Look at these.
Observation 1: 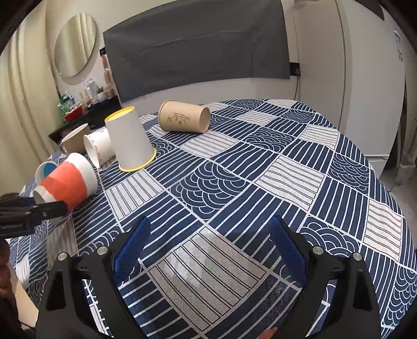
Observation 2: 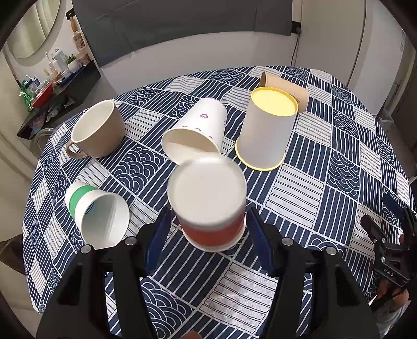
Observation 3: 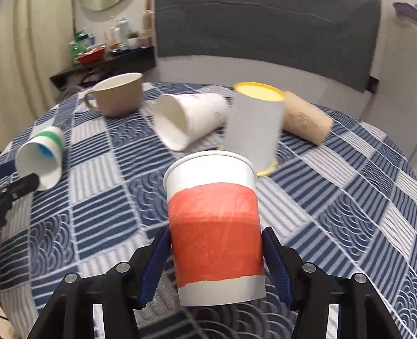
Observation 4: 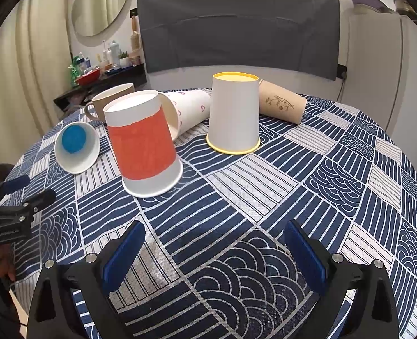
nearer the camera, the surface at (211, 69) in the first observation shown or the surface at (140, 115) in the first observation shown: surface at (211, 69) in the first observation shown
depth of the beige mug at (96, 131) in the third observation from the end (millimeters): 192
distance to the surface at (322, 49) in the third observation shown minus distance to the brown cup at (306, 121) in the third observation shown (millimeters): 404
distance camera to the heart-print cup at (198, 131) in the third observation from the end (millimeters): 161
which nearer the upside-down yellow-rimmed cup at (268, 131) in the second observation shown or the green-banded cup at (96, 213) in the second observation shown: upside-down yellow-rimmed cup
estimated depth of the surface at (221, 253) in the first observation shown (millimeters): 127
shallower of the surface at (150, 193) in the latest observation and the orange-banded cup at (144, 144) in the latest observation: orange-banded cup at (144, 144) in the latest observation
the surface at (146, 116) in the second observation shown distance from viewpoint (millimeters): 294
